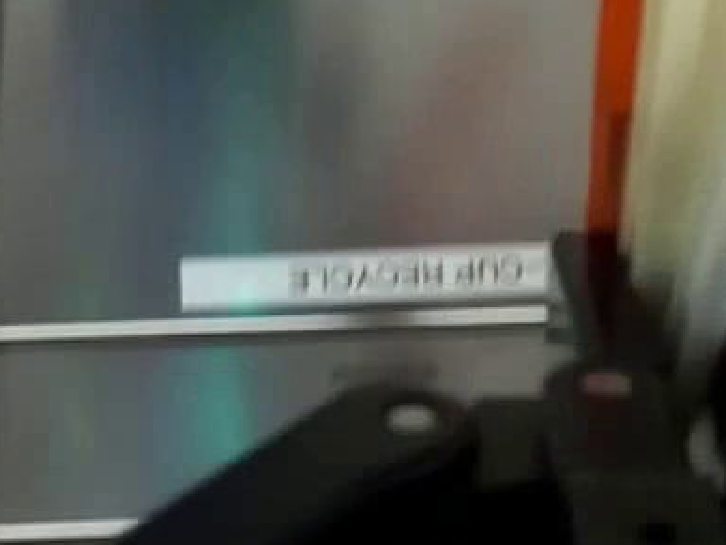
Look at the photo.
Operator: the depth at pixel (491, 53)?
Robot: 36.1 cm.
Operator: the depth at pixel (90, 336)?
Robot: 33.2 cm.
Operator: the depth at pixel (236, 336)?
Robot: 33.4 cm.
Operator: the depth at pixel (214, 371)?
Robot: 33.1 cm.
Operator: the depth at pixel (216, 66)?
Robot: 35.3 cm.
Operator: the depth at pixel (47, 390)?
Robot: 32.8 cm.
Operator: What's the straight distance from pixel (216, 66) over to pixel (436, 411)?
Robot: 24.4 cm.
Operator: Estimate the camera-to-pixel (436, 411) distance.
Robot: 12.3 cm.
